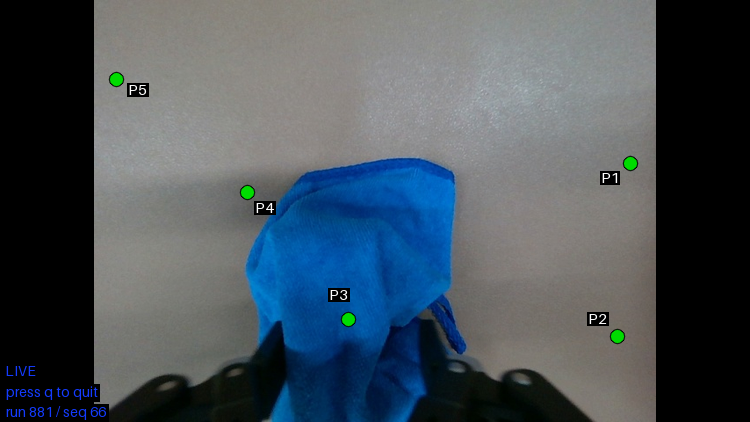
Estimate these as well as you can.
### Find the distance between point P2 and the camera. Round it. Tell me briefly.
Looks like 18 centimetres.

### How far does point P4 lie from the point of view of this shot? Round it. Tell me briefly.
18 centimetres.

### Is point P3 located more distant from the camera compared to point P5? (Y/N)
N

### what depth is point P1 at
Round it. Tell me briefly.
17 centimetres, roughly.

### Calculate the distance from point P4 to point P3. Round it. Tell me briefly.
9 centimetres or so.

